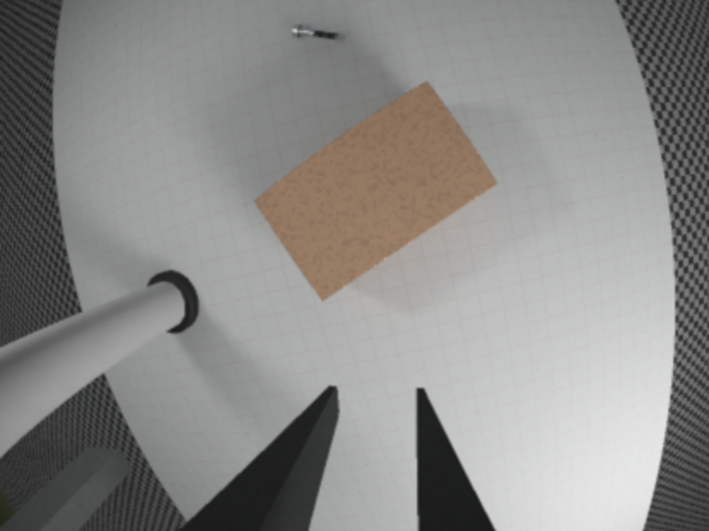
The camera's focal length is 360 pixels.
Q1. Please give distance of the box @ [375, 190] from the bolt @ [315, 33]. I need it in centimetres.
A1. approx. 24.5cm

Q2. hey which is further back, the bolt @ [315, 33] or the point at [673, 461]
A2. the point at [673, 461]

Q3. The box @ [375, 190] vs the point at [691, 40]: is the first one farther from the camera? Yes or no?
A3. no

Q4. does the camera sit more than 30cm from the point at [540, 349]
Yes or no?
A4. yes

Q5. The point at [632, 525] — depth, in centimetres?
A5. approx. 47.7cm

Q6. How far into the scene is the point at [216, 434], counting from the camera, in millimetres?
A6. approx. 524mm

